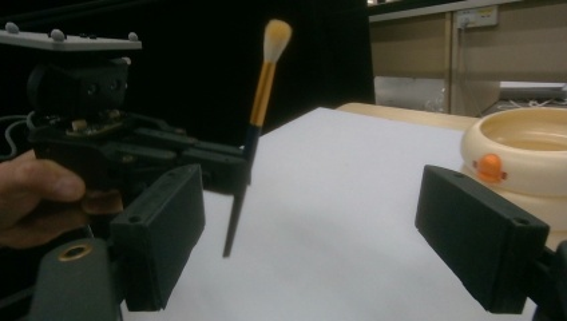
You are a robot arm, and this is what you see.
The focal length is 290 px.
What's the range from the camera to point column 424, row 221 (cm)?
About 9.9 cm
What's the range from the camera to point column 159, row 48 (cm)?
About 109.2 cm
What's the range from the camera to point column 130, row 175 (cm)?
About 16.7 cm
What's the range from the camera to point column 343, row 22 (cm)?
About 140.2 cm
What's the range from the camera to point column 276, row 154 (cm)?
About 52.1 cm
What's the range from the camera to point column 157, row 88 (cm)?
About 110.6 cm
